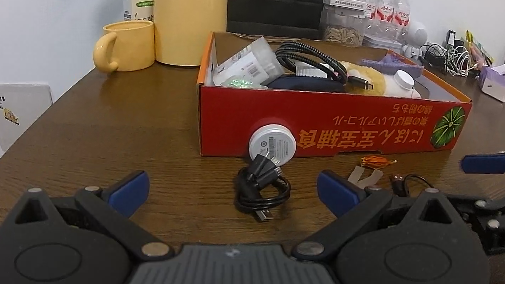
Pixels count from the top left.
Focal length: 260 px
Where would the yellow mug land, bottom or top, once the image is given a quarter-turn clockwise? Top.
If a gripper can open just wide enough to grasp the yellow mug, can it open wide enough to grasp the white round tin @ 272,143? Yes.
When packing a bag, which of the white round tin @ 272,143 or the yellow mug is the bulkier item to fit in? The yellow mug.
